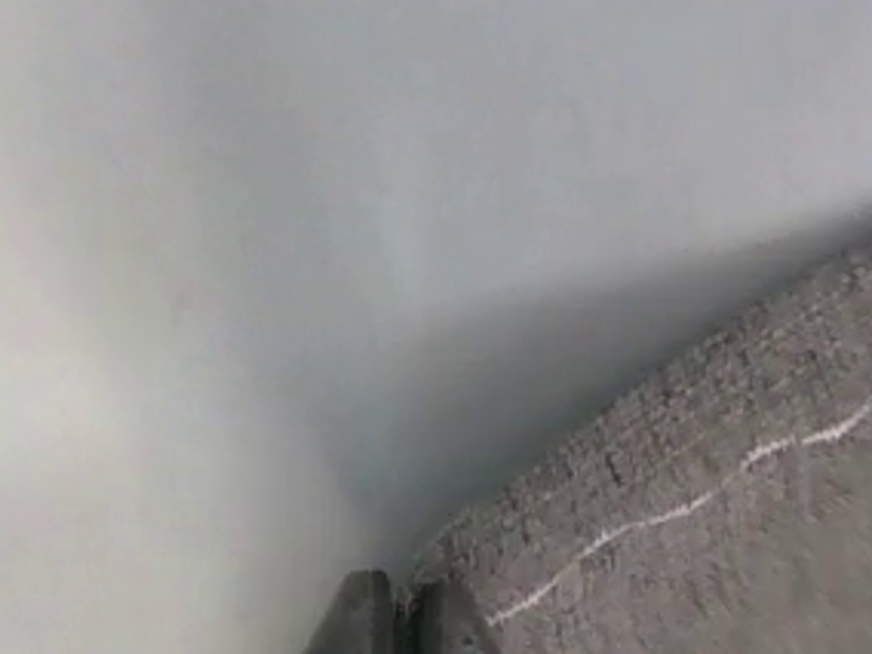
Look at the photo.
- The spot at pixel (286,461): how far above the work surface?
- roughly 0.0 cm
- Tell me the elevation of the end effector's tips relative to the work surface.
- roughly 1.7 cm
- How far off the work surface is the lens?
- roughly 13.3 cm
